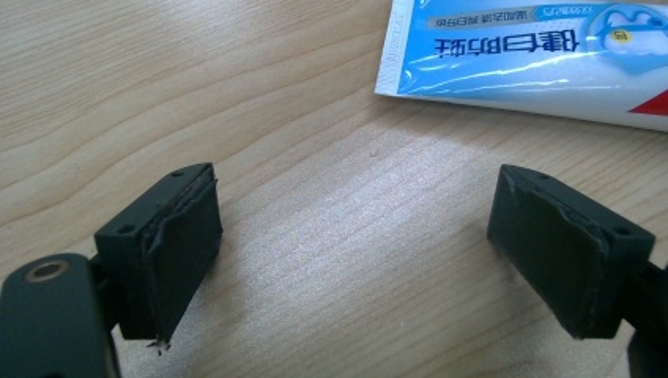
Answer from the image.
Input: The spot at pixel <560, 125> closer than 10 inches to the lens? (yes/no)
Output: Yes
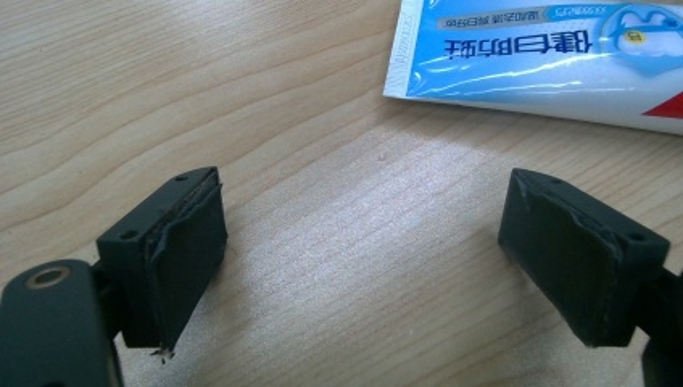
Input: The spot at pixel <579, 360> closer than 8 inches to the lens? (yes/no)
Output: Yes
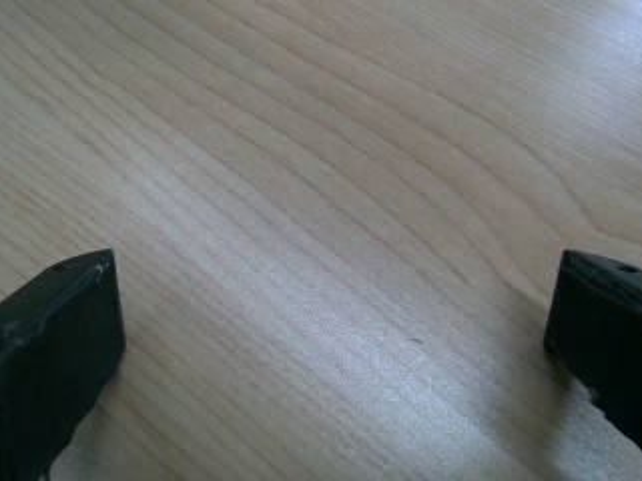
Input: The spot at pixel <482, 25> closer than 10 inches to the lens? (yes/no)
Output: Yes
